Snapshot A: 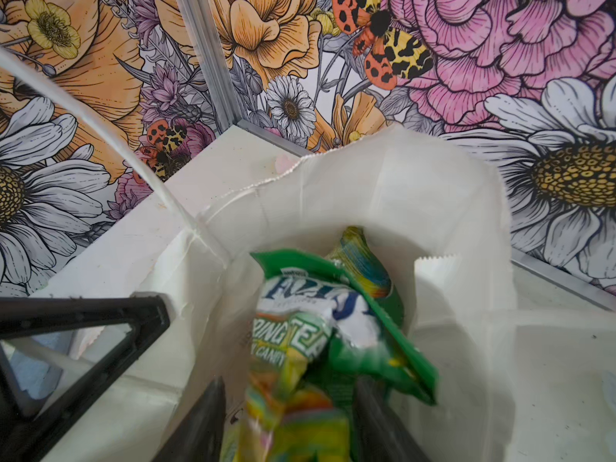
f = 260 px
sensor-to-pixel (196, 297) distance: 14 cm
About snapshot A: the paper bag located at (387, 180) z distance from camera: 17 cm
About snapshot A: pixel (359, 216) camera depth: 19 cm
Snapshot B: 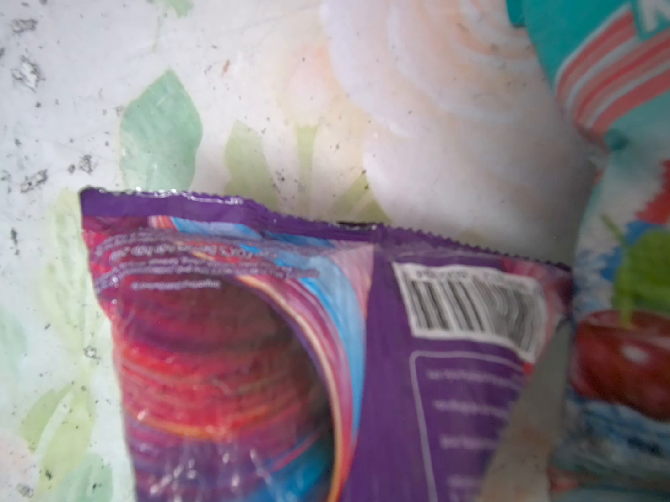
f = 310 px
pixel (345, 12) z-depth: 11 cm
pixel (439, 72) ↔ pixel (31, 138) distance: 15 cm
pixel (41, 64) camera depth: 10 cm
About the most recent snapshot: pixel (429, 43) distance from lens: 11 cm
